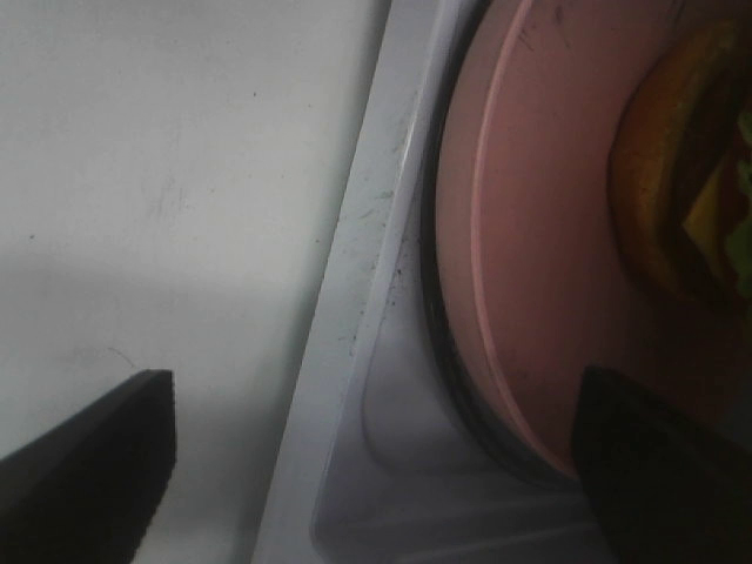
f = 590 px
<question>In a list sorted by decreasing x-coordinate, would an object exactly at the image centre come after or before the burger?</question>
<answer>after</answer>
<question>If the gripper slid straight sideways into the burger, which side of the burger, as the camera sees it, would not take the hit, right or left?</question>
<answer>right</answer>
